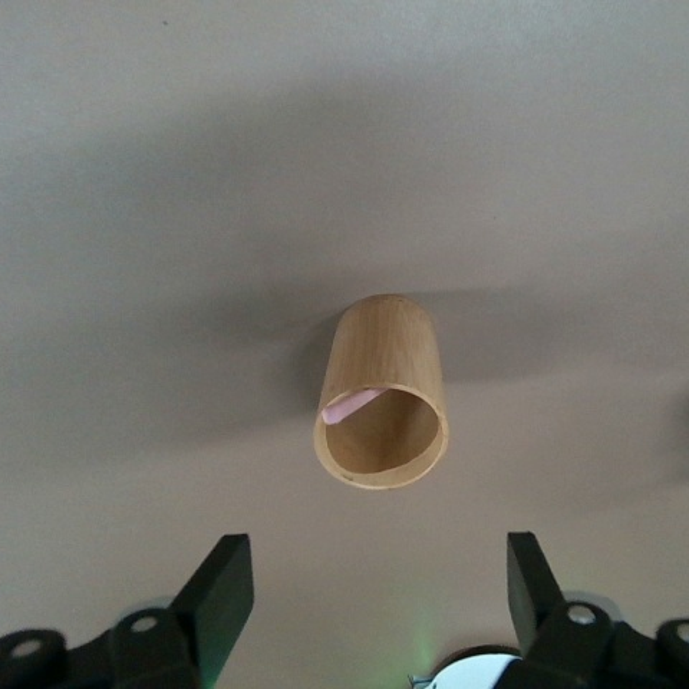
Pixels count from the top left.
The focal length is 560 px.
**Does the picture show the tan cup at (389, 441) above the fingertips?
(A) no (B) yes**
(B) yes

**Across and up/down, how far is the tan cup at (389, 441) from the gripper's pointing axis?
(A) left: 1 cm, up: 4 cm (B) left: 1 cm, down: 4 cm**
(B) left: 1 cm, down: 4 cm

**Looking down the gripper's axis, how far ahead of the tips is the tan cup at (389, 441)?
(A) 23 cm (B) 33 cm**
(A) 23 cm

